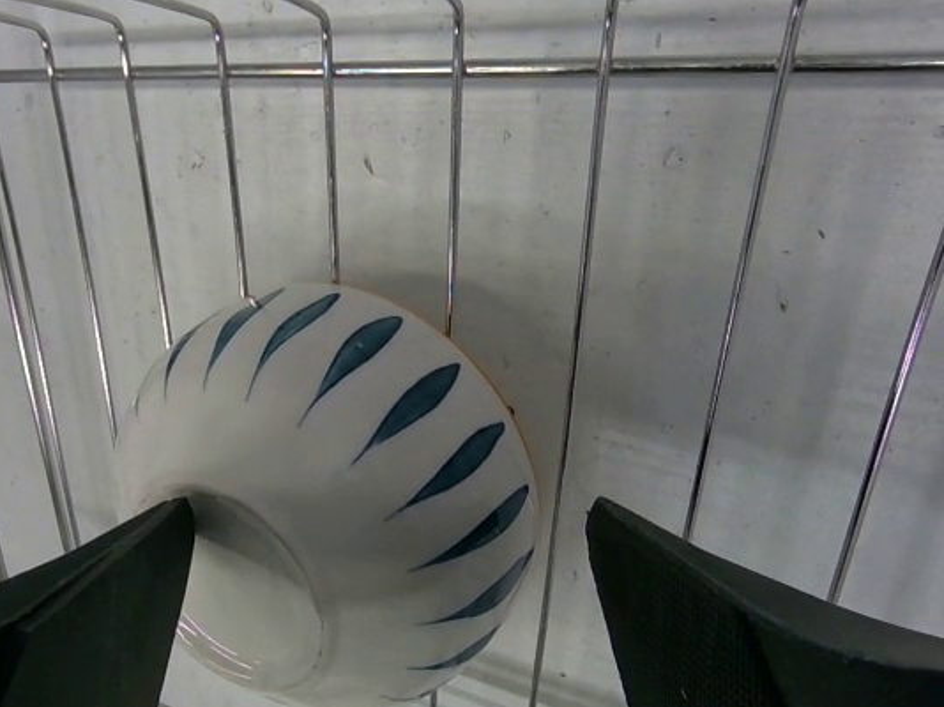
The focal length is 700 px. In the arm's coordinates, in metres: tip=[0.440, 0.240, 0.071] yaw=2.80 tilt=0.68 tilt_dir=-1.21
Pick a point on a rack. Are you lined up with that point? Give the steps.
Rack: pixel (333, 75)
Spot straight below the gripper: (385, 488)
Offset right in the picture ≈ -0.044 m
Offset up in the picture ≈ 0.085 m
Picture right, in the arm's axes = (cos(yaw), sin(yaw)) = (cos(2.80), sin(2.80)) = (-0.942, 0.335)
Picture up, in the arm's axes = (-sin(yaw), cos(yaw)) = (-0.335, -0.942)
Move = offset right × picture right + offset up × picture up = -0.044 × (-0.942, 0.335) + 0.085 × (-0.335, -0.942) = (0.013, -0.095) m
Target = tip + move = (0.440, 0.240) + (0.013, -0.095) = (0.453, 0.145) m
Length of the move = √(0.013² + (-0.095)²) = 0.096 m
Lined up (within 0.02 m)? 0.096 ≥ 0.02, so no
